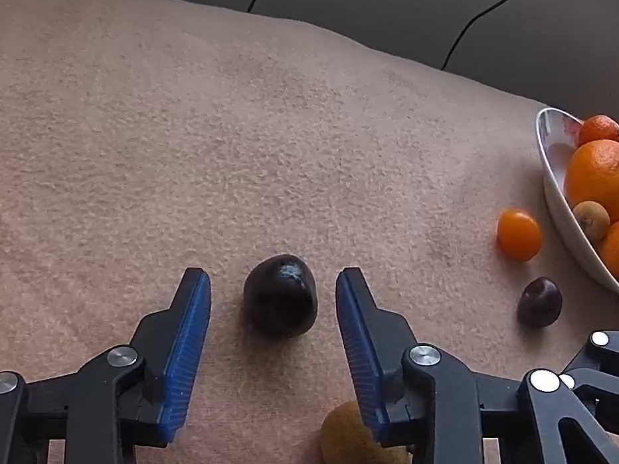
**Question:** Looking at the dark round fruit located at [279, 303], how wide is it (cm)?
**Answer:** 2.3

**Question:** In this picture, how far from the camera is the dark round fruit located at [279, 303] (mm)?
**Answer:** 119

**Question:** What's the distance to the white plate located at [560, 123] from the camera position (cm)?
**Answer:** 26.5

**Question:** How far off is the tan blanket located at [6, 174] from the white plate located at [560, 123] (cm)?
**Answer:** 35.7

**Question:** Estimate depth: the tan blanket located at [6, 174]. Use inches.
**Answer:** 5.1

